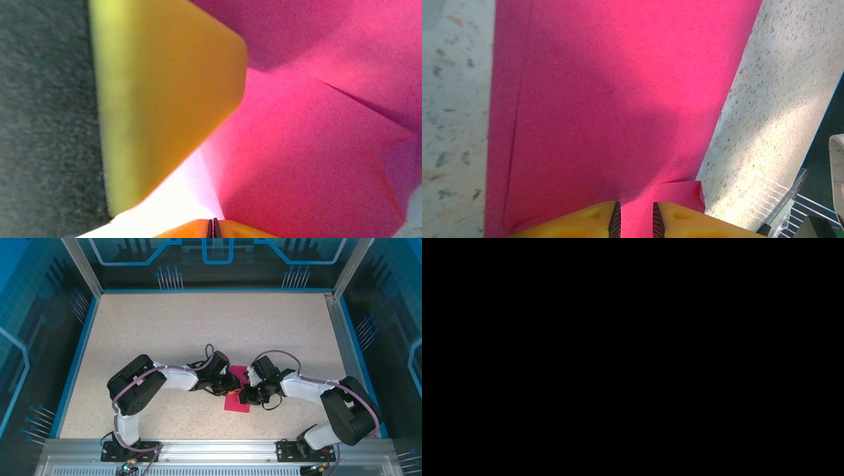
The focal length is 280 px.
**Could you tell me the side and height adjustment to line the gripper up with the sheet seen at 314,140? Tell me briefly.**
Needs 25mm right and 39mm up to point at the sheet seen at 314,140.

